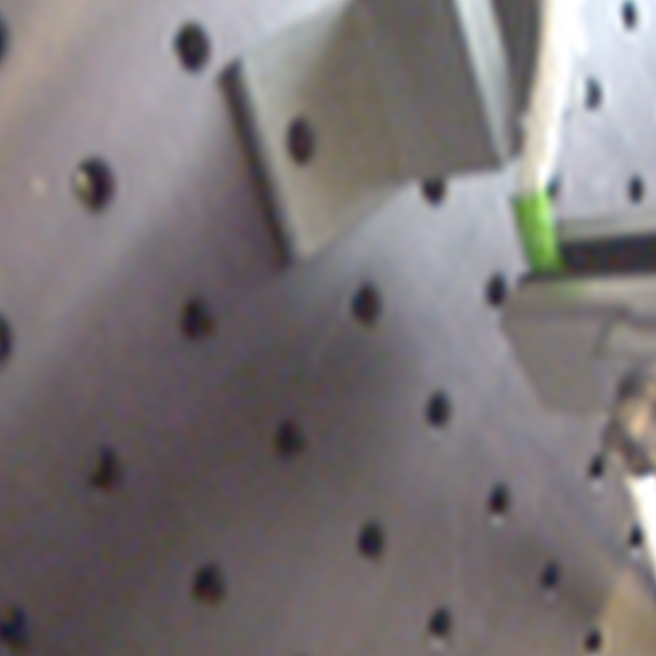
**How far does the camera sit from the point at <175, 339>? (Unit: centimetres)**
13.4

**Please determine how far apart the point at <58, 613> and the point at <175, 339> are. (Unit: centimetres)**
3.9

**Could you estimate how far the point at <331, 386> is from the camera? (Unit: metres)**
0.151

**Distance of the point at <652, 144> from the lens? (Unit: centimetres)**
20.4

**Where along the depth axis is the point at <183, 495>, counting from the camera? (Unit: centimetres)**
13.6

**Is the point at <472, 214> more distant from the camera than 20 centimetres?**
No

